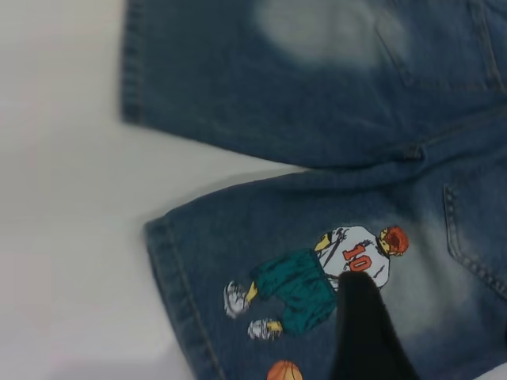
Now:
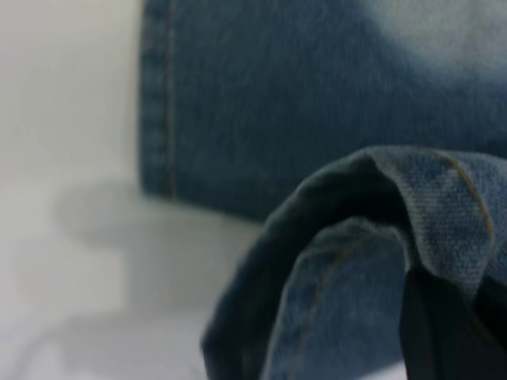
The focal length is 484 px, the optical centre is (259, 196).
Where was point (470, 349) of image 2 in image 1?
on the gripper
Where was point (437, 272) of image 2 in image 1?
moved
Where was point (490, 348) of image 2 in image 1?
on the gripper
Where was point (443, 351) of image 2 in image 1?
on the gripper
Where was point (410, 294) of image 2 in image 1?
on the gripper
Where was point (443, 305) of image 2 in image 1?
on the gripper
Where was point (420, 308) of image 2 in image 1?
on the gripper
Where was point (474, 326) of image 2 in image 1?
on the gripper
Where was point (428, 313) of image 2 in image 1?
on the gripper
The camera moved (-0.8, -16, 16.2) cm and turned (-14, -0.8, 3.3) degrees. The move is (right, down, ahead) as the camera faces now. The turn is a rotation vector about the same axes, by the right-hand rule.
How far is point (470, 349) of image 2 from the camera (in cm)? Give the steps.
In image 1: it moves with the camera, so can't triangulate
Depth ~ 9.2 cm
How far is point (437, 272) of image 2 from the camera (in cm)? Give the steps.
In image 1: it moved, so can't triangulate
Depth ~ 12.2 cm
